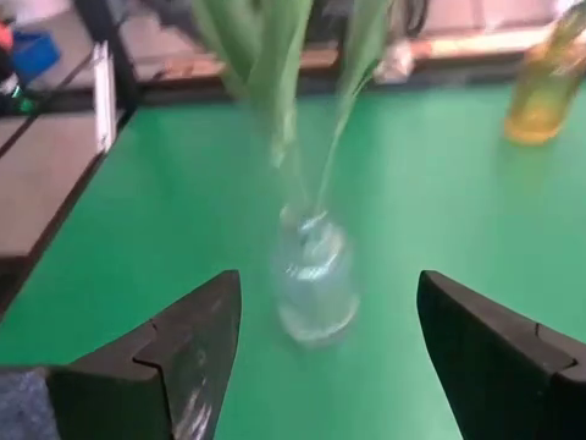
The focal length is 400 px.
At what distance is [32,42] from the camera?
2849 millimetres

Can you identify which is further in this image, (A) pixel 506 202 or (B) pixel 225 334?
(A) pixel 506 202

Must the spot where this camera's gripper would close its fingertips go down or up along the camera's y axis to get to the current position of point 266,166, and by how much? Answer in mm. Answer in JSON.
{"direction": "up", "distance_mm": 86}

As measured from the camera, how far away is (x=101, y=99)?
0.579 m

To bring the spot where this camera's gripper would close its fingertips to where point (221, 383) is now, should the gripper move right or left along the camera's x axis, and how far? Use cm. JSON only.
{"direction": "left", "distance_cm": 2.7}

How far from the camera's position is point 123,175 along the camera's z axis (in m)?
0.526

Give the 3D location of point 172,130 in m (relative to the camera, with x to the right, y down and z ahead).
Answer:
(-0.179, -0.134, 0.591)

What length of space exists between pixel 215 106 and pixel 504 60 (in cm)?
45.1

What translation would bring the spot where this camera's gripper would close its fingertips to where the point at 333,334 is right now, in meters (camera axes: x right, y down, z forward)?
(0.021, 0.071, 0.204)

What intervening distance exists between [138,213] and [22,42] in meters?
3.266

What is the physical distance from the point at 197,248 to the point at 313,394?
0.196 meters

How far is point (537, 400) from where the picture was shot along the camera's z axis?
0.060 meters

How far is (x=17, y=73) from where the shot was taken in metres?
0.684

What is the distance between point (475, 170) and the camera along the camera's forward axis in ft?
1.477

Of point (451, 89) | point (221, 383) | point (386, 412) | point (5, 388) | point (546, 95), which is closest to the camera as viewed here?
point (5, 388)

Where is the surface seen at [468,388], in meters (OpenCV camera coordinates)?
(0.036, 0.034, 0.079)

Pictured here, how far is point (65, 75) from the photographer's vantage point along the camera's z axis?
2.771 meters

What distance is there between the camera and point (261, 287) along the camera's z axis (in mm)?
372

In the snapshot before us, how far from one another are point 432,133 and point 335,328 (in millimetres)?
316

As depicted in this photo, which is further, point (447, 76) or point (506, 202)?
point (447, 76)

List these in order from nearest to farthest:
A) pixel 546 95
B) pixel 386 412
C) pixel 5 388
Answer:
pixel 5 388
pixel 386 412
pixel 546 95

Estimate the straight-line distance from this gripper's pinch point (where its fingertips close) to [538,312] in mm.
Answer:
292

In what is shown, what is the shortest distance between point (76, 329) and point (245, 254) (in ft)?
0.564

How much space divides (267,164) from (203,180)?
0.084 metres

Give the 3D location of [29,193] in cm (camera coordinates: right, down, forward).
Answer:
(-128.1, -12.8, 191.4)

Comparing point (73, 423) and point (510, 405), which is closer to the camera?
point (73, 423)

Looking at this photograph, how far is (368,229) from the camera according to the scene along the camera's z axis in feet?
1.339
